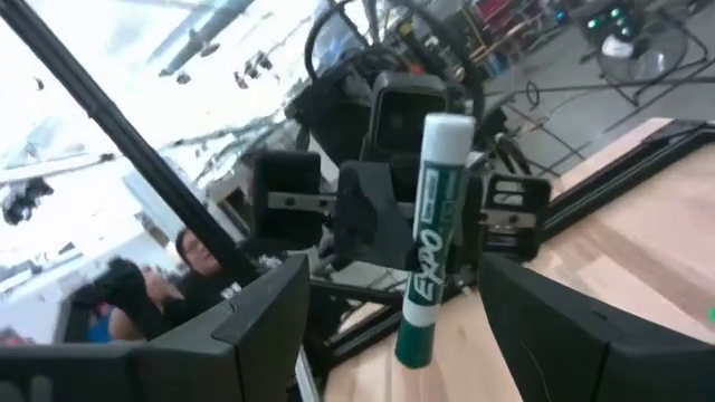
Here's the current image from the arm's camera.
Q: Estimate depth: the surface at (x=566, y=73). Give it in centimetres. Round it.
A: It's roughly 362 centimetres from the lens.
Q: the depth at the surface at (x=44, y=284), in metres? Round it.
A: 3.89 metres from the camera.
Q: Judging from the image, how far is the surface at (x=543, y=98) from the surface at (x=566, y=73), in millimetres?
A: It comes to 403 millimetres.
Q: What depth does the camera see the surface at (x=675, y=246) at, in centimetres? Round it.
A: Around 42 centimetres.
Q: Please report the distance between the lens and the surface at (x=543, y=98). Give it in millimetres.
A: Roughly 3549 millimetres from the viewpoint.
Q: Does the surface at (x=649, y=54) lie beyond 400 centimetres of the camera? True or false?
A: false
